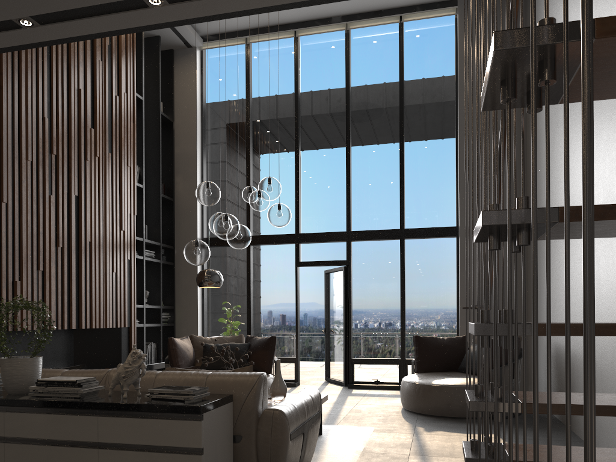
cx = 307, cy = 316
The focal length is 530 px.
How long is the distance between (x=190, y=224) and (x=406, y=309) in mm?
3895

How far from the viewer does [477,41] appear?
5.20ft

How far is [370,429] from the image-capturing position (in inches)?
206

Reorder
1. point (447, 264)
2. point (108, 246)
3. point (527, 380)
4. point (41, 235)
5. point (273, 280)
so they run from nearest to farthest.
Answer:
point (41, 235), point (108, 246), point (527, 380), point (447, 264), point (273, 280)

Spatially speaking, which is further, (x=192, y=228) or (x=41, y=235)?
(x=192, y=228)

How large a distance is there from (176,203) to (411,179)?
397 centimetres

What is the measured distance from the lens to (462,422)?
5600mm

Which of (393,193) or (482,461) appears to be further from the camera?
(393,193)

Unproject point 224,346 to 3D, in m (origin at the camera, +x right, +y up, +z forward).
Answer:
(-1.13, -0.40, 7.14)

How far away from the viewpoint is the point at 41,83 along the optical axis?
5790 millimetres

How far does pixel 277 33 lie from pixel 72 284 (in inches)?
216

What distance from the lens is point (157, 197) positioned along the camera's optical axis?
8.60 metres

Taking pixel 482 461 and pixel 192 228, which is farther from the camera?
pixel 192 228

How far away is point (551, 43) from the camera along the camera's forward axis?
0.77 meters

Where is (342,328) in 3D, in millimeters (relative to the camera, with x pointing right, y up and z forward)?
(575, -200, 8760)

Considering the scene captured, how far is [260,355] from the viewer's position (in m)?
6.92

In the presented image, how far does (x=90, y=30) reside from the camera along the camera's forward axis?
278cm

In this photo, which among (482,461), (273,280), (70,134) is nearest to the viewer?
(482,461)

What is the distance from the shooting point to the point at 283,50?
29.1ft

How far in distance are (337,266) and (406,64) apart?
1818cm

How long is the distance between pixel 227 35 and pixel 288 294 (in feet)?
14.7

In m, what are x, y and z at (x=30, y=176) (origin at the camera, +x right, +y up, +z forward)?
(-2.98, 1.51, 5.67)

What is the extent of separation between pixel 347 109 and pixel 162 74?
130 inches
